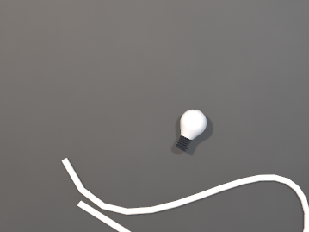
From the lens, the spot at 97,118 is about 454 millimetres away.
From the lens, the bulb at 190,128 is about 418 millimetres away.
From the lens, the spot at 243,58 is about 436 millimetres away.
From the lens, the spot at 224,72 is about 438 millimetres away.
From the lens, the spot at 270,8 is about 429 millimetres away.
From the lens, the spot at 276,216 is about 443 millimetres away.
